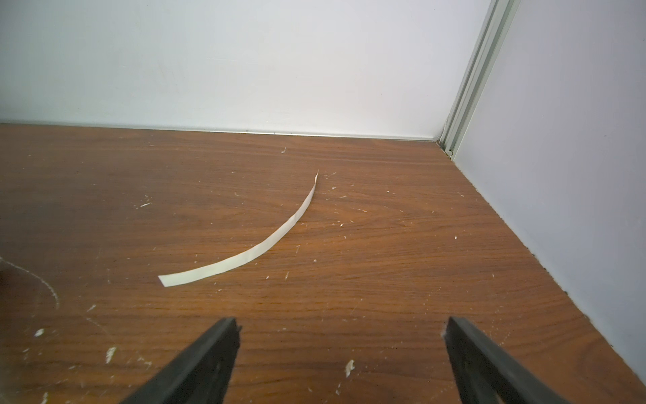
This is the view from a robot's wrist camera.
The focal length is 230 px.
Can you tell how far the spot at pixel (375, 303) is from the camera? Answer: 0.208 m
Give me the range from the camera to the spot at pixel (121, 255). Answer: 0.230 m
Note to self: check how much farther the spot at pixel (575, 17) is from the camera than the spot at pixel (107, 366). Answer: 0.101 m
i need the depth for the spot at pixel (133, 251) Answer: 0.234 m
Between the spot at pixel (265, 175) and the spot at pixel (204, 227), what's closest to the camera? Answer: the spot at pixel (204, 227)
The spot at pixel (375, 303) to the spot at pixel (575, 17), how far? Answer: 0.378 m
